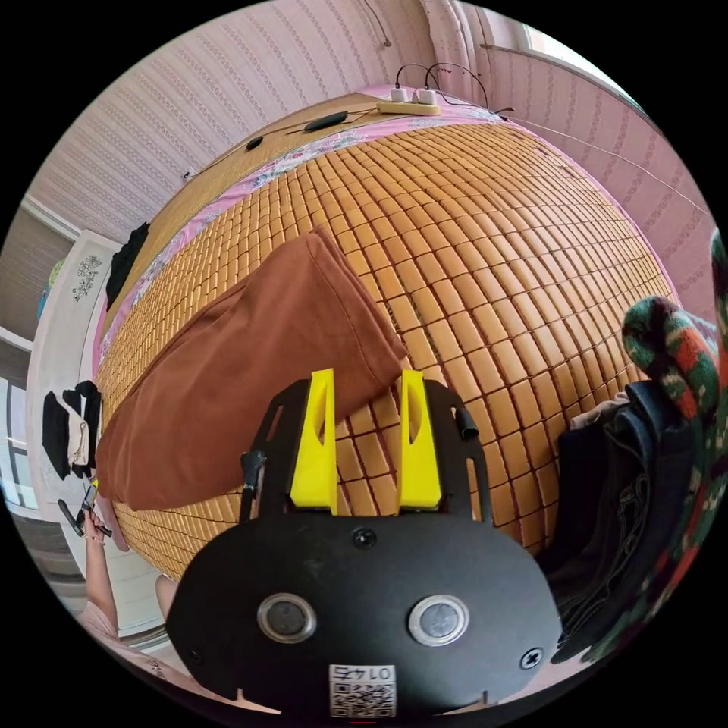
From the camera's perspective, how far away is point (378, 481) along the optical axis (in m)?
0.194

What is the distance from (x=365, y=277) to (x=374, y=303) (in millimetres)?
45

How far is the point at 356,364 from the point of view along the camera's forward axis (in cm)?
21.9

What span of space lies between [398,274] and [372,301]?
5.1 cm

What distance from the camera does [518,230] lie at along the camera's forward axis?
0.207 metres

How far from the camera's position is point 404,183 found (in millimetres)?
271

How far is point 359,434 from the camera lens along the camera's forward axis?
20.9 centimetres

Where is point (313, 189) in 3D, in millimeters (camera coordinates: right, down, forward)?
(-93, -358, 323)

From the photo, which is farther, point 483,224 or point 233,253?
point 233,253

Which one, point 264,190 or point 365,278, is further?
point 264,190

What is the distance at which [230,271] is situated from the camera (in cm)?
33.2

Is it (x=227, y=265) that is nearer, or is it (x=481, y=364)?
(x=481, y=364)

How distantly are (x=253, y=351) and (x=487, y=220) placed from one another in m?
0.362

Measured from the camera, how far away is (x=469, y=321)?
203 mm

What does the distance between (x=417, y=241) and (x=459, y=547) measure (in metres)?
0.294

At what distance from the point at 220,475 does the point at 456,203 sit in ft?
1.705

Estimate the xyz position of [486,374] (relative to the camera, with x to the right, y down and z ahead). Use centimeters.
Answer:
(12.4, 0.4, 18.8)

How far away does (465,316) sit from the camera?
8.08 inches

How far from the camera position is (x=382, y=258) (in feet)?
0.808

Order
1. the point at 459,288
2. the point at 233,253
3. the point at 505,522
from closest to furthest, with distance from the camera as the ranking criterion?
the point at 505,522 < the point at 459,288 < the point at 233,253

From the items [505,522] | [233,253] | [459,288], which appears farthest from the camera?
[233,253]

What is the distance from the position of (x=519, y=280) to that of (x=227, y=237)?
0.555 meters

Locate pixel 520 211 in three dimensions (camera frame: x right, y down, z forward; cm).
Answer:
(24.2, -24.0, 21.1)
